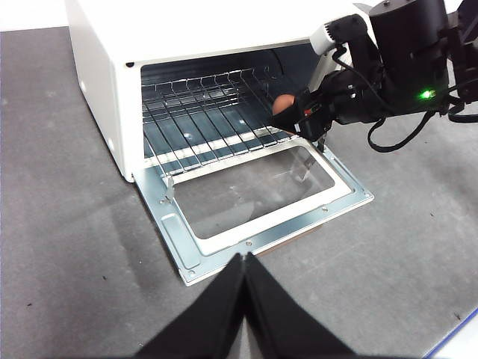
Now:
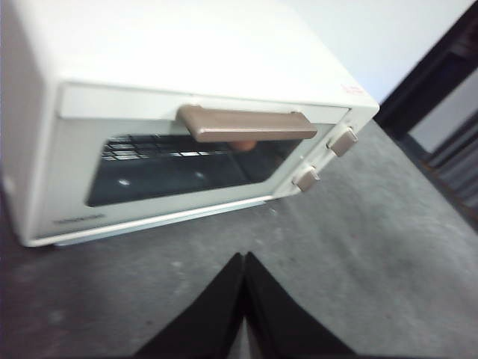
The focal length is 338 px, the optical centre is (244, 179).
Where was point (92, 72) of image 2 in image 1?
[137, 51]
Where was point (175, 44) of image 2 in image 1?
[189, 20]
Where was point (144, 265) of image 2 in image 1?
[210, 190]
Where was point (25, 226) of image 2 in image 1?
[126, 166]
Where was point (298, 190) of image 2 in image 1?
hidden
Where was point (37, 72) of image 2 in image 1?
[108, 59]
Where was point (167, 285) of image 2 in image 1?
[228, 201]
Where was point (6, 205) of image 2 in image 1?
[113, 162]
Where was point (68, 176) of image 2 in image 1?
[142, 125]
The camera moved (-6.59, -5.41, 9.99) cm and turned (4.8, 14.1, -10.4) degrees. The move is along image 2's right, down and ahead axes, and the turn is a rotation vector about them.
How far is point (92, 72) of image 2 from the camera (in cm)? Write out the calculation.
Match in image 1: (137, 51)
Lens distortion: small
With the camera's turn undone = (137, 51) rotated by (-4.8, -14.1, 10.4) degrees = (67, 45)
Disparity in y = 45 - 72 = -27 px
Pixels from centre = 45 - 179 = -134 px
Depth = (focal length × move down - pixels from centre × move ahead) / disparity = (338 × (-5.41) - (-134) × 9.99) / (-27) = (-1828.58 - (-1338.66)) / (-27) = -489.92 / (-27) = 18.1 cm
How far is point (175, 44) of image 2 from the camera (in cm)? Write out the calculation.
Match in image 1: (189, 20)
Lens distortion: small
With the camera's turn undone = (189, 20) rotated by (-4.8, -14.1, 10.4) degrees = (131, 30)
Disparity in x = 131 - 175 = -44 px
Pixels from centre = 131 - 244 = -113 px
Depth = (focal length × move right - pixels from centre × move ahead) / disparity = (338 × (-6.59) - (-113) × 9.99) / (-44) = (-2227.42 - (-1128.87)) / (-44) = -1098.55 / (-44) = 25.0 cm
